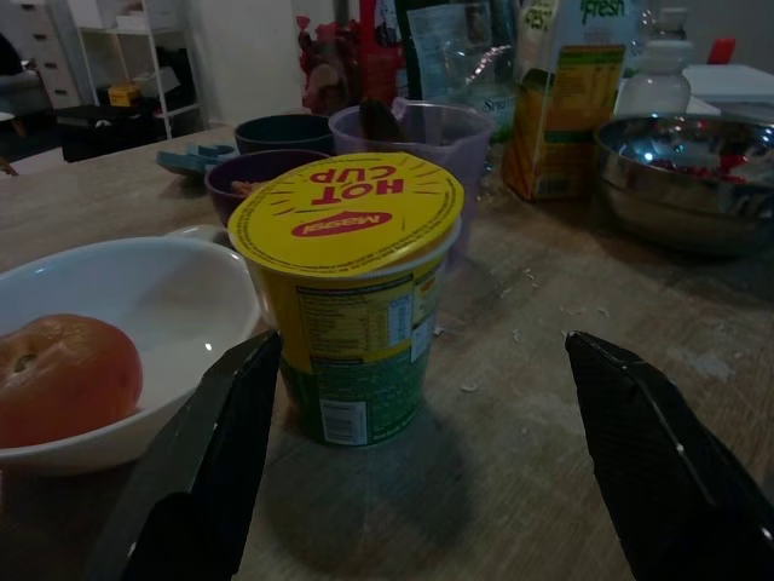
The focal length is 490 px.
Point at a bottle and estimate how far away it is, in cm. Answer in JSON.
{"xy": [659, 90], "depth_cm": 43.2}
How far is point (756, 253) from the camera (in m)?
0.39
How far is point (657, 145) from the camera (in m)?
0.44
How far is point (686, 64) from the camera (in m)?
0.43
